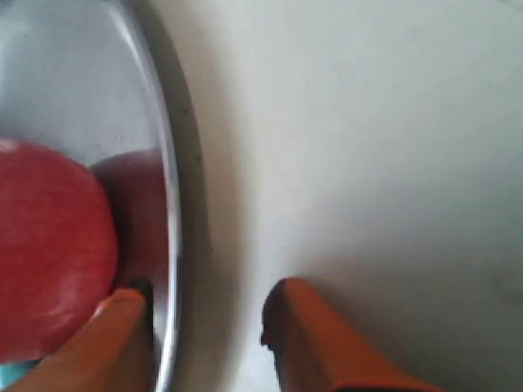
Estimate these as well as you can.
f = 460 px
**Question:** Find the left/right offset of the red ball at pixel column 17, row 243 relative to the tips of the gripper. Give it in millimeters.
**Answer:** 58 millimeters left

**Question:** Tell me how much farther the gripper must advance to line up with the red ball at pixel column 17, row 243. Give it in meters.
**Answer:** ~0.021 meters

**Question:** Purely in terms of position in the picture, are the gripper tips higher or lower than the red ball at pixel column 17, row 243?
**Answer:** lower

